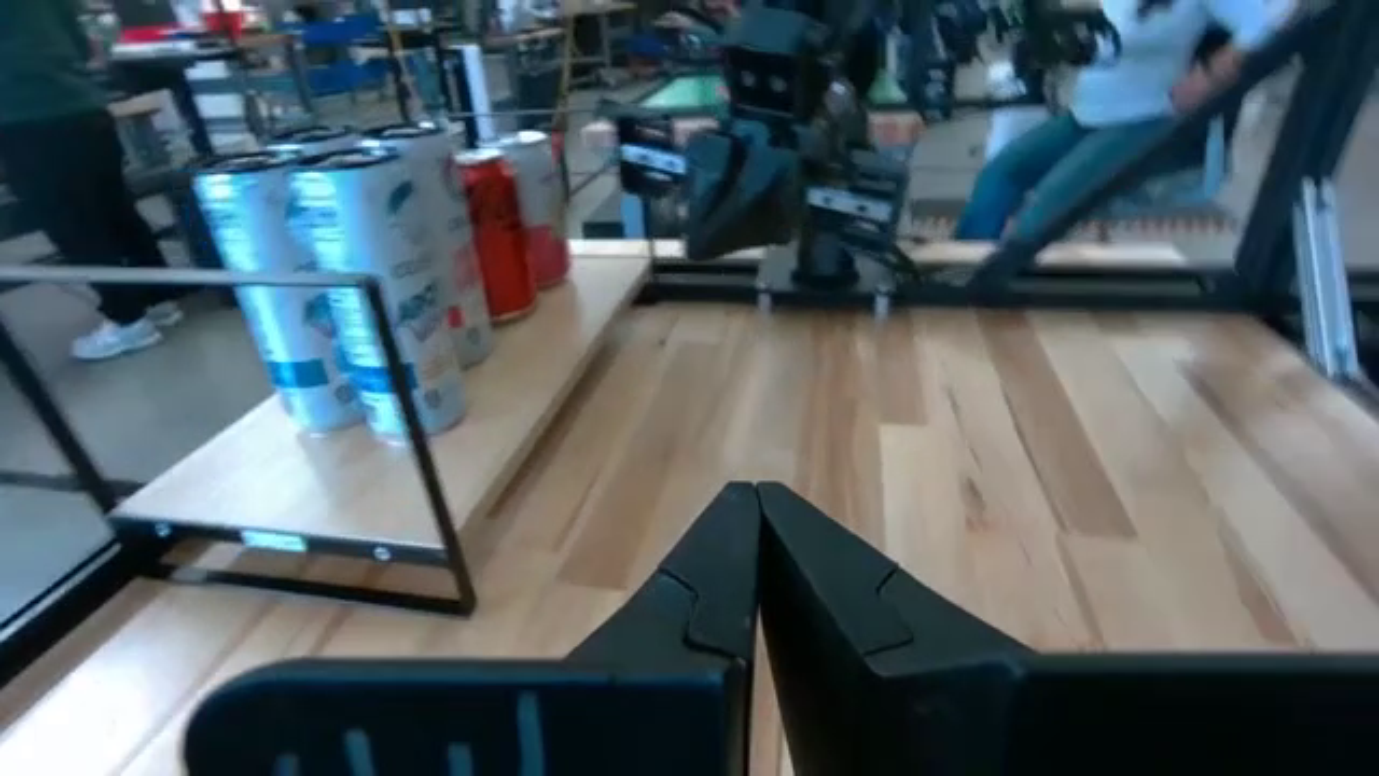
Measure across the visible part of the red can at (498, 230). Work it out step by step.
Physical span ≈ 12.6 cm
Edges: (481, 150), (517, 316)
Span in pixels = √((517 - 481)² + (316 - 150)²) = 170 px
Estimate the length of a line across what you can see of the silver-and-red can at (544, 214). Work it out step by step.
Physical span ≈ 12.4 cm
Edges: (518, 131), (565, 277)
Span in pixels = √((565 - 518)² + (277 - 131)²) = 153 px
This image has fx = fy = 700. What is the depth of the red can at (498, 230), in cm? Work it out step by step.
Depth = focal length · physical span / span in pixels = 700 · 12.6 / 170 = 51.9 cm
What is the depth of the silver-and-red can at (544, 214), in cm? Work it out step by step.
Depth = focal length · physical span / span in pixels = 700 · 12.4 / 153 = 56.7 cm
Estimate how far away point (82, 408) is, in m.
2.371
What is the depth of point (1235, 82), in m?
0.520
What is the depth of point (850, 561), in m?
0.076
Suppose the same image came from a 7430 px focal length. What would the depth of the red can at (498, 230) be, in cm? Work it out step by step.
Depth = focal length · physical span / span in pixels = 7430 · 12.6 / 170 = 550.7 cm
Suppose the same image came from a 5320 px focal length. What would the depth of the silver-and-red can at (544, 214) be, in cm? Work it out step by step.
Depth = focal length · physical span / span in pixels = 5320 · 12.4 / 153 = 431.2 cm
